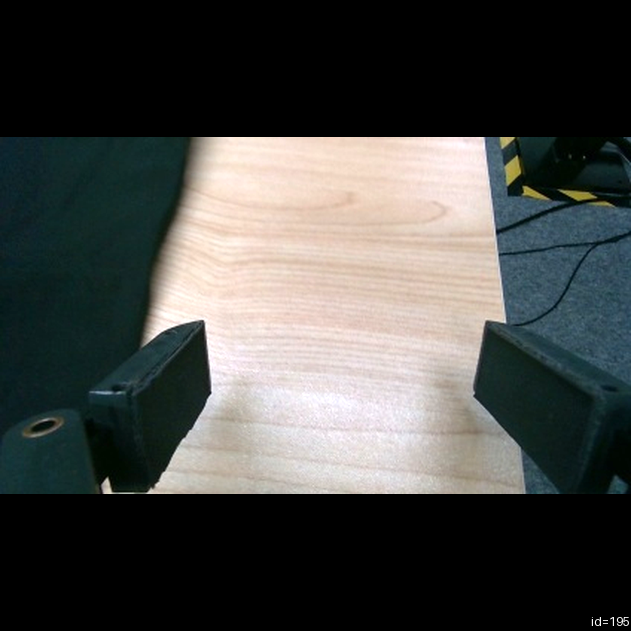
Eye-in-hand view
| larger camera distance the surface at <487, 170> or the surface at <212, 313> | the surface at <487, 170> |
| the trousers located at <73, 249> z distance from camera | 15.1 centimetres |
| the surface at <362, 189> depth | 16.6 centimetres |
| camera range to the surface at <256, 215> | 16.0 centimetres |
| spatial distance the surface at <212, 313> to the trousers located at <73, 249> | 7.8 centimetres |
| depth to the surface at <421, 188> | 16.6 centimetres |
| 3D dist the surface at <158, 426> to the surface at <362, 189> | 14.4 centimetres |
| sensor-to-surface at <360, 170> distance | 17.3 centimetres |
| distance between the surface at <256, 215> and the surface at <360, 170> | 6.2 centimetres |
